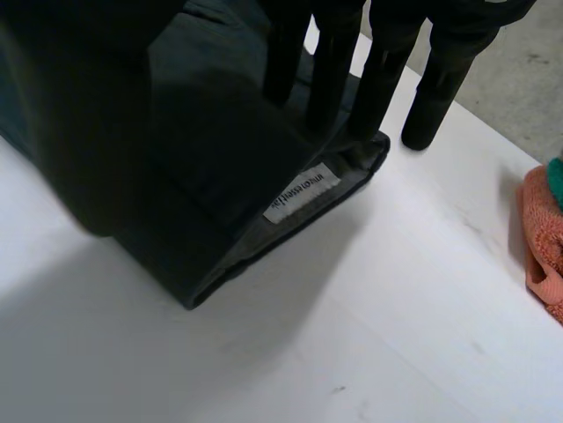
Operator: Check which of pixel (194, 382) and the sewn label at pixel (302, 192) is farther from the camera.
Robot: the sewn label at pixel (302, 192)
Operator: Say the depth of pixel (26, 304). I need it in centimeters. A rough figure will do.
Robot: 10 cm
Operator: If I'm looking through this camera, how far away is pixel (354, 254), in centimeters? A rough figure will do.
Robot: 18 cm
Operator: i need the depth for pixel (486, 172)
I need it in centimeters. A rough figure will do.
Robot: 38 cm
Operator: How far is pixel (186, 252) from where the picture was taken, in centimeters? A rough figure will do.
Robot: 12 cm
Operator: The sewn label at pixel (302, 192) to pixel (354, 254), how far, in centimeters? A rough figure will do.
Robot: 4 cm
